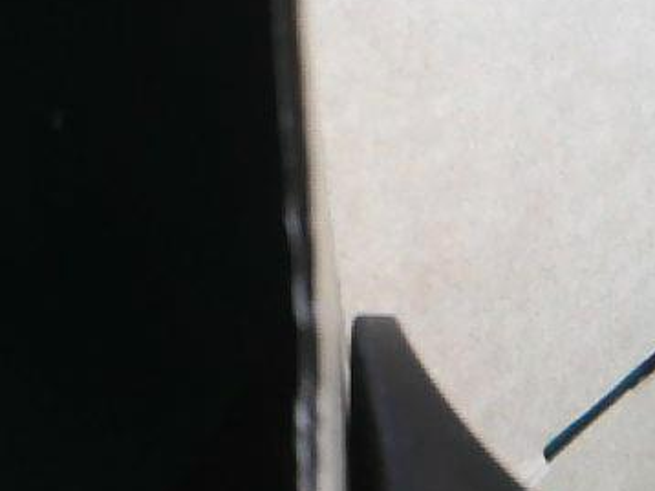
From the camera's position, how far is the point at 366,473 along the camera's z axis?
8.9cm

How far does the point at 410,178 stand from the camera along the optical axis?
186 mm

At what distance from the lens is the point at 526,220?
0.22 metres

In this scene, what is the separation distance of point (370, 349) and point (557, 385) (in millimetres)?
147

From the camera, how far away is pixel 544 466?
244mm

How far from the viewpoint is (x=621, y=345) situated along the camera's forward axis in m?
0.26

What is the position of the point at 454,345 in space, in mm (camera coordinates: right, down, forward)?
(28, 22, 206)

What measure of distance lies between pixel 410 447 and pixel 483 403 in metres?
0.14

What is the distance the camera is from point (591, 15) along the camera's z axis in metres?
0.22

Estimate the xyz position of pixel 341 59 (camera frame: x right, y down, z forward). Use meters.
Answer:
(0.003, -0.034, 0.165)

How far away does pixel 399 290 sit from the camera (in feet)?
0.62

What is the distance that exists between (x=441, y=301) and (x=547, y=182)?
0.05 meters

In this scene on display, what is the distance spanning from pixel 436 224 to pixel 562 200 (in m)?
0.05

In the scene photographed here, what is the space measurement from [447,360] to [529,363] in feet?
0.11

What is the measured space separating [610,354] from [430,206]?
0.10 meters

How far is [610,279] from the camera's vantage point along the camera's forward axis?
25.1 centimetres

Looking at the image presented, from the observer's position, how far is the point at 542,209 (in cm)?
22.3

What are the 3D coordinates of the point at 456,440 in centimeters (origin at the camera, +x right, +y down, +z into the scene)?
(1.2, 1.8, 8.8)
